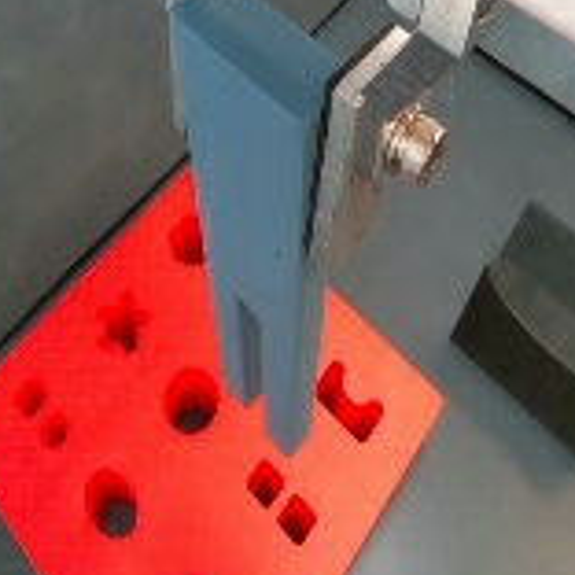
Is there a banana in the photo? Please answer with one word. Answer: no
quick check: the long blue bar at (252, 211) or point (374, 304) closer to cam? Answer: The long blue bar at (252, 211)
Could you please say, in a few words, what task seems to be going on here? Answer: inserting a peg into a hole
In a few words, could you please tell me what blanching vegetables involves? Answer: boiling briefly, then cooling in ice water
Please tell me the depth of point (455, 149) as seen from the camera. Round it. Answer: 54 cm
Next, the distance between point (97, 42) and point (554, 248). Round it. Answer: 38 cm
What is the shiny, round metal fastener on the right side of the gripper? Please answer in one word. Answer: screw
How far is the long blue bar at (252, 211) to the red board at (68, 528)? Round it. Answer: 25 cm
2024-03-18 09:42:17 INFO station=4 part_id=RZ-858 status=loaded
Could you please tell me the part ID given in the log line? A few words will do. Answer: RZ-858
